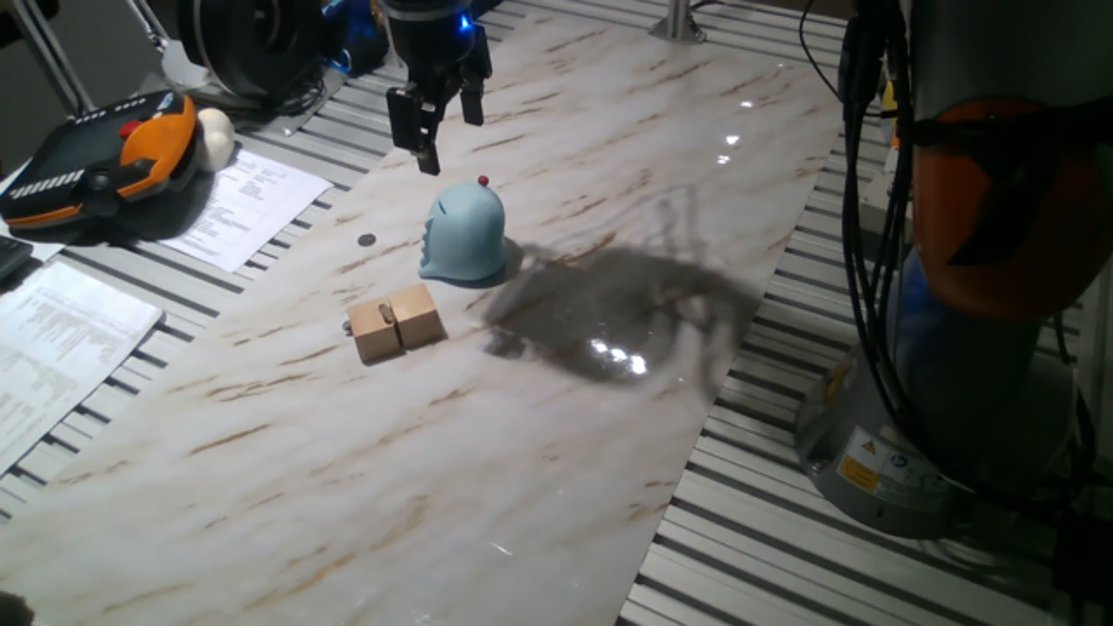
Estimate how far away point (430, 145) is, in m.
0.77
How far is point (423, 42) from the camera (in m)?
0.71
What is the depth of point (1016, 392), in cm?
64.4
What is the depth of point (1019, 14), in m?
0.44
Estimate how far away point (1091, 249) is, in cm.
47.3
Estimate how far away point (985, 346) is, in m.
0.54
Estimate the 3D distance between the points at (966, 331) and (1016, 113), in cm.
14.8
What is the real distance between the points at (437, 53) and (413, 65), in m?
0.03
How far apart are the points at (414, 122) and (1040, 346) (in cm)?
53.3
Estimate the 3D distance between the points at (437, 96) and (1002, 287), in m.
0.50
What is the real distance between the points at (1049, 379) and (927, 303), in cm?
19.3
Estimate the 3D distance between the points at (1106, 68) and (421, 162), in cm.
55.8
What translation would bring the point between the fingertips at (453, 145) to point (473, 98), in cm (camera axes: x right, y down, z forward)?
2.2, -4.9, 0.0
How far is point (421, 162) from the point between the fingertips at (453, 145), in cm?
5.8
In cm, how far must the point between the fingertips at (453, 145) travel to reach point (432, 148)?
5.9
